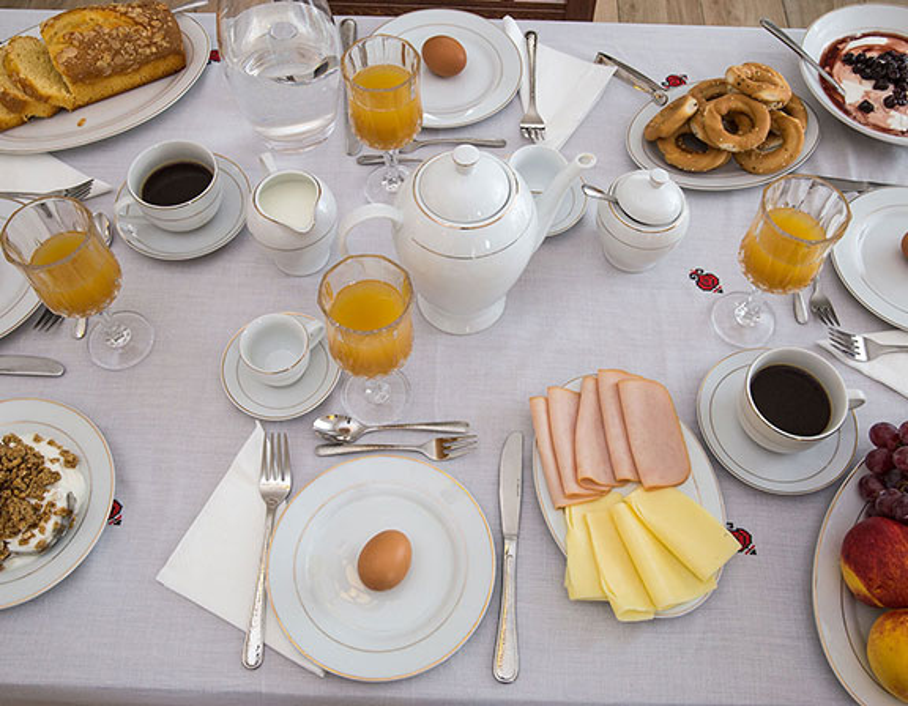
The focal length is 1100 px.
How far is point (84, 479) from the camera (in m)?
0.976
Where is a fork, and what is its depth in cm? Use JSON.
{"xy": [271, 498], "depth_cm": 97.5}
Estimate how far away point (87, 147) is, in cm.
121.2
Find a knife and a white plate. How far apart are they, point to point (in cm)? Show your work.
Knife: pixel (508, 558), depth ≈ 94.3 cm
White plate: pixel (688, 487), depth ≈ 96.9 cm
Difference across the image ≈ 17.0 cm
Depth difference = 96.9 - 94.3 = 2.6 cm
Distance = sqrt(difference across the image^2 + depth difference^2) = sqrt(17.0^2 + 2.6^2) = 17.2 cm
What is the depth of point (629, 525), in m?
0.938
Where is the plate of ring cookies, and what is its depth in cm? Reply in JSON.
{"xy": [727, 131], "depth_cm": 116.7}
